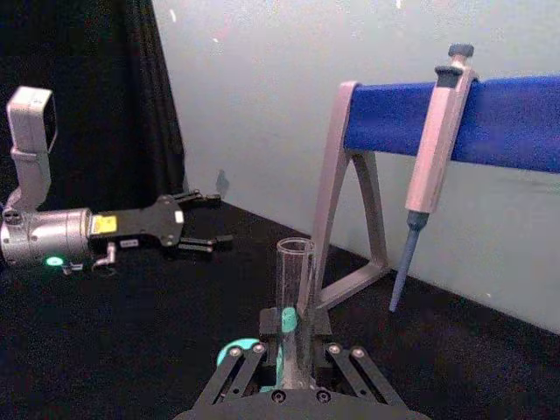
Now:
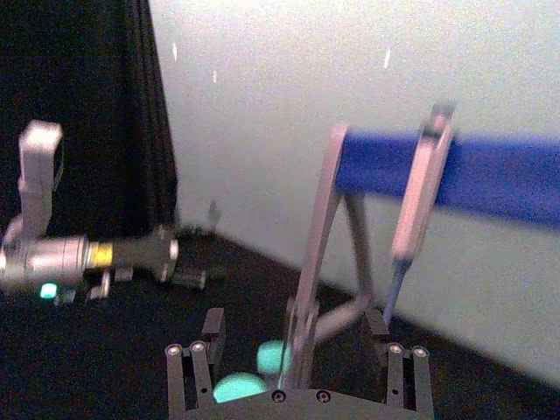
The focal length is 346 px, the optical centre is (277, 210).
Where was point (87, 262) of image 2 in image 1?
[91, 231]
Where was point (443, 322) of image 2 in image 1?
[460, 283]
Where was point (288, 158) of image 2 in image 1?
[295, 122]
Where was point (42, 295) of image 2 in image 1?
[49, 262]
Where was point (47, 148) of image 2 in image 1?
[36, 108]
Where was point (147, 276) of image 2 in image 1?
[153, 243]
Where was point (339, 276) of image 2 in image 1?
[350, 239]
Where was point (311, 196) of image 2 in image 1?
[321, 160]
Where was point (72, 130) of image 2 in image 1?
[74, 105]
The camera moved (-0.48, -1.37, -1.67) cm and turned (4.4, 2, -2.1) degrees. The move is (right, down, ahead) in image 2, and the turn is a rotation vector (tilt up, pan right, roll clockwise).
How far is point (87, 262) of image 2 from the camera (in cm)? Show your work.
Match in image 1: (91, 231)
Lens distortion: small
Corrected for the turn = (91, 231) rotated by (-4.4, -2, 2.1) degrees = (73, 251)
Disparity in x = 73 - 87 = -14 px
Pixels from centre = 73 - 277 = -204 px
Depth = (focal length × move right - pixels from centre × move ahead) / disparity = (346 × (-0.48) - (-204) × (-1.67)) / (-14) = (-166.08 - 340.68) / (-14) = -506.76 / (-14) = 36.2 cm
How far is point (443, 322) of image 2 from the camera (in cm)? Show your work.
Match in image 1: (460, 283)
Lens distortion: small
Corrected for the turn = (460, 283) rotated by (-4.4, -2, 2.1) degrees = (445, 316)
Disparity in y = 316 - 322 = -6 px, too small to triangulate
Depth ≈ 46.8 cm
